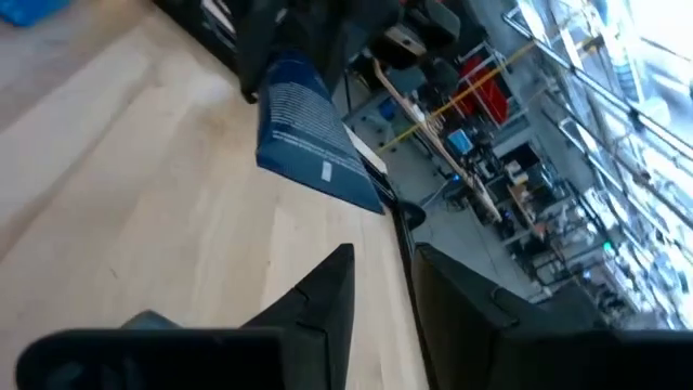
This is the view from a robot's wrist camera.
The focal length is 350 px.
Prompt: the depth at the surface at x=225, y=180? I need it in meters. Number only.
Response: 0.392

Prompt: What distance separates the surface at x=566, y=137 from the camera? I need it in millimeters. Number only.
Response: 4650

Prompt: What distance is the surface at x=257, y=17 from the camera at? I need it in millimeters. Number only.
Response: 157

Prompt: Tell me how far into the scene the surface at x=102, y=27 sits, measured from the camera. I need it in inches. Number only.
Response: 14.4

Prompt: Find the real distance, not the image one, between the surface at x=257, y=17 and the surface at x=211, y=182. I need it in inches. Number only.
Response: 9.8

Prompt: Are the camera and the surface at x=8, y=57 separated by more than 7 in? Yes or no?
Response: yes

